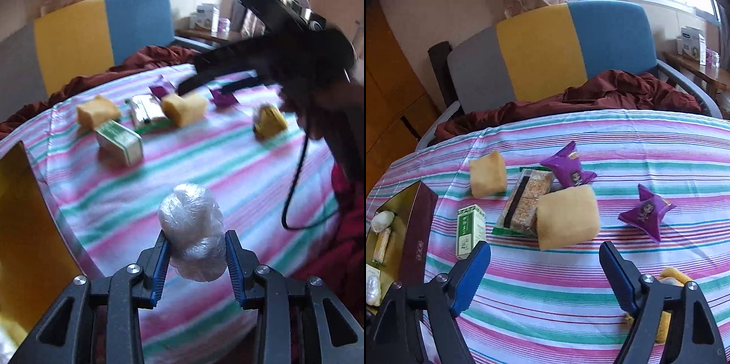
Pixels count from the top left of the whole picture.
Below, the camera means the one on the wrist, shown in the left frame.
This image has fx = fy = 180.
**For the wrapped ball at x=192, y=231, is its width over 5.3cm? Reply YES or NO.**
NO

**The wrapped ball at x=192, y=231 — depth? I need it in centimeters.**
10.5

